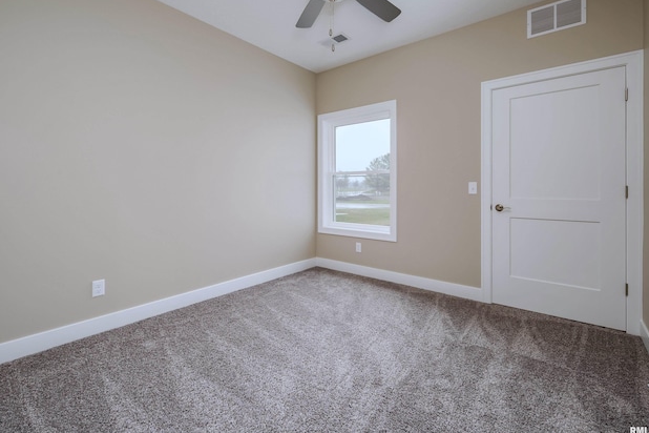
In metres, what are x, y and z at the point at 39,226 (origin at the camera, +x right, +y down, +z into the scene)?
(-2.01, 0.07, 2.15)

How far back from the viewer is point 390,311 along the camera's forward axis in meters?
2.81

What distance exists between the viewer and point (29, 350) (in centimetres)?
212

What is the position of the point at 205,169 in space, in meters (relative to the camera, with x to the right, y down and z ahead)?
(-1.21, -0.48, 3.07)

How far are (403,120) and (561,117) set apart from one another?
1.46m

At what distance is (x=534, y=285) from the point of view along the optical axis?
108 inches

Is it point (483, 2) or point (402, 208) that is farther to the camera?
point (402, 208)

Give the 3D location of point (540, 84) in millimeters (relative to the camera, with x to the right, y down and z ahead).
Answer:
(1910, -1166, 2635)

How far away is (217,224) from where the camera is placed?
3211mm

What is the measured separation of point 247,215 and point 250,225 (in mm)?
119

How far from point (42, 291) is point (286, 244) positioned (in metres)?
2.35

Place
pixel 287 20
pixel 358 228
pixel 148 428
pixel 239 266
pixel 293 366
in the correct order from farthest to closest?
pixel 358 228 → pixel 239 266 → pixel 287 20 → pixel 293 366 → pixel 148 428

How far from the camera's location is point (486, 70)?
9.47ft

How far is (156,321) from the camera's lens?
265 centimetres

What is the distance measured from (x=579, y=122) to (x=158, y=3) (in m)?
3.77

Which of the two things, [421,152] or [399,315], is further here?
[421,152]

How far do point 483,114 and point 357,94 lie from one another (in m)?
1.57

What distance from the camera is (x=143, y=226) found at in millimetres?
2657

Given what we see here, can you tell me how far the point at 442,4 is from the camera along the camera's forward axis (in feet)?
8.66

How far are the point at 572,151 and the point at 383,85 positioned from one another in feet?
6.70

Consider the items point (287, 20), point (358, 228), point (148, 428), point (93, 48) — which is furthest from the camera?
point (358, 228)

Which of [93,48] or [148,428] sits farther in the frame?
[93,48]

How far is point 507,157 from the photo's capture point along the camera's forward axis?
2.83 meters
